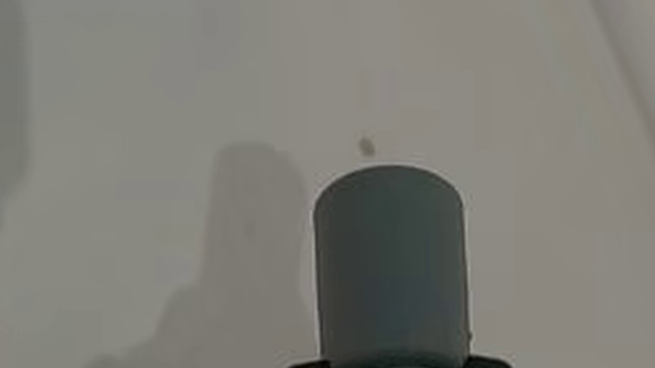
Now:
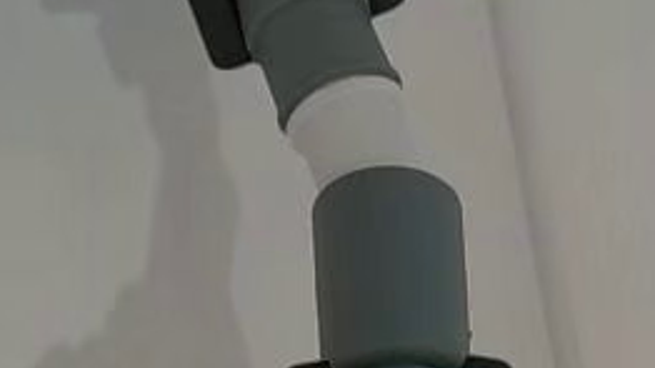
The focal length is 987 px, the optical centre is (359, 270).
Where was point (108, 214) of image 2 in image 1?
out of view
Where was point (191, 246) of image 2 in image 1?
out of view
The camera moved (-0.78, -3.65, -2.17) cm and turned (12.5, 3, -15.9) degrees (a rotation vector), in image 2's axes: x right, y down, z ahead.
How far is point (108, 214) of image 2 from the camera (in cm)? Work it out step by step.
Match in image 1: out of view, so can't triangulate
Depth: about 25.0 cm
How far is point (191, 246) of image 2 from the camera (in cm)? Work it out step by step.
Match in image 1: out of view, so can't triangulate
Depth: about 26.5 cm
